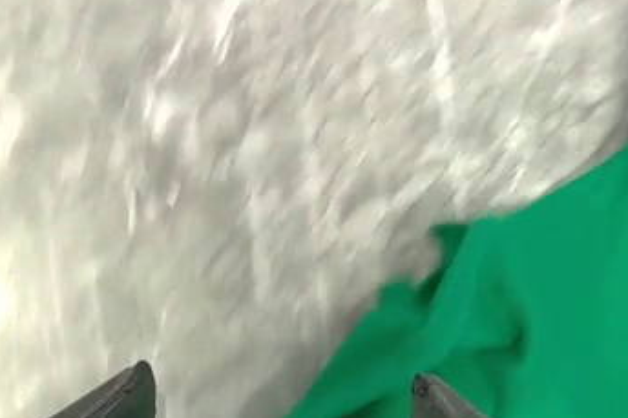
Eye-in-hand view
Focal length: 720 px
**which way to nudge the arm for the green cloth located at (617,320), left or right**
Right.

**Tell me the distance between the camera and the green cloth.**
349 mm.

